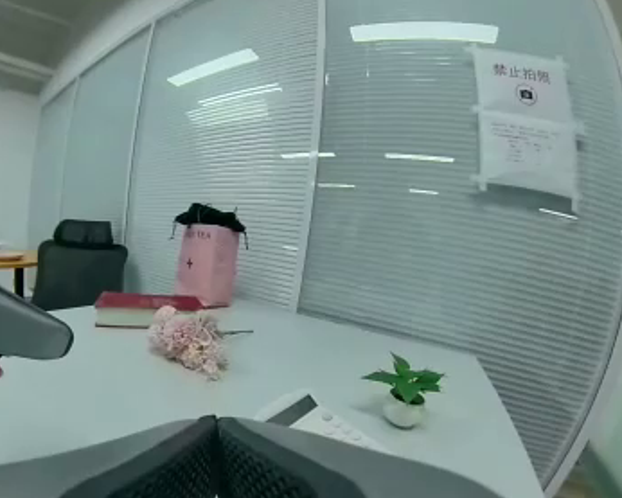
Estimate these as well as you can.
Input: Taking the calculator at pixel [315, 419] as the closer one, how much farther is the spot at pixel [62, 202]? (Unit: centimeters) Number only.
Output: 136.7
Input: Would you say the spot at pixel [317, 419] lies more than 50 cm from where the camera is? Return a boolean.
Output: False
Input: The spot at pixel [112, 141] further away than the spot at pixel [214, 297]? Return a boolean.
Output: True
